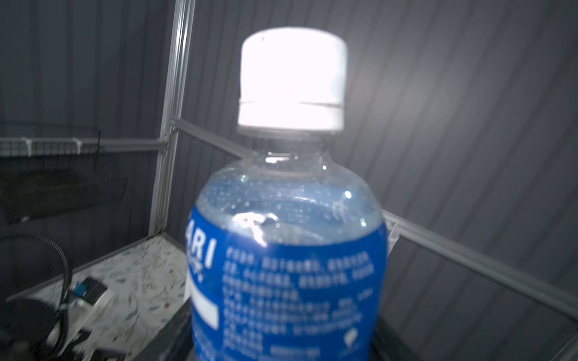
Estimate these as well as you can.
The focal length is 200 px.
From where the picture was taken, the point at (x=442, y=211) is about 46.6 cm away.
Seen from the camera, the point at (x=365, y=167) lies at a depth of 52.2 cm.
Measured from the camera, the point at (x=142, y=182) is 78.6 cm away.
The z-distance from the camera to the point at (x=424, y=201) is 47.7 cm.
Along the camera's viewing axis, the point at (x=386, y=287) is 54.7 cm out.
